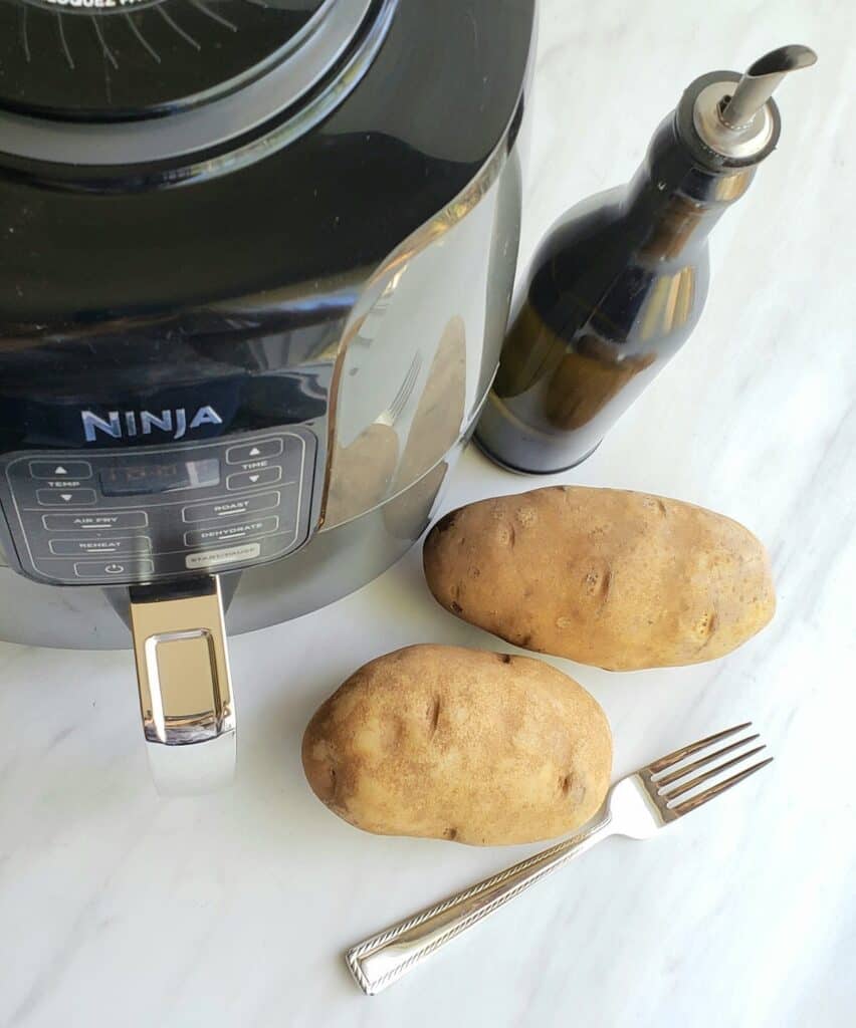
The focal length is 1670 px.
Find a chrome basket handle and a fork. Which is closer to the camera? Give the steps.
Chrome basket handle: pixel (185, 685), depth ~ 54.7 cm
Fork: pixel (613, 817), depth ~ 66.5 cm
Comparison: 54.7 < 66.5
Answer: chrome basket handle
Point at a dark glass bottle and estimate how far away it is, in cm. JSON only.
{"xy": [625, 279], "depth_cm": 60.2}
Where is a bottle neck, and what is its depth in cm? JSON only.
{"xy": [678, 198], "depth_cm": 56.1}
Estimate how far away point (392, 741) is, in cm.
62.1
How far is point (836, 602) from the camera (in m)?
0.718
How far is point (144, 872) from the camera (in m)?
0.641
